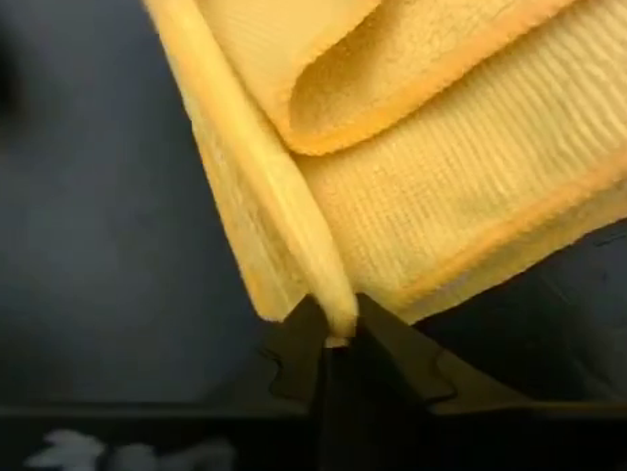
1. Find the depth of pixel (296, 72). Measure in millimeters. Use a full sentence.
The distance between the lens and pixel (296, 72) is 94 mm.
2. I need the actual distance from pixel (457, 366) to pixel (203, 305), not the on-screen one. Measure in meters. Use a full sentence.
The Euclidean distance from pixel (457, 366) to pixel (203, 305) measures 0.083 m.
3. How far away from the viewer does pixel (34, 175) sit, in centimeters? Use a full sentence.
Pixel (34, 175) has a depth from the camera of 17.0 cm.
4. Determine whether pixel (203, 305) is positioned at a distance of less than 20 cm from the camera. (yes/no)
yes
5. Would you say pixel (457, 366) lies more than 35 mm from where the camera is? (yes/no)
yes
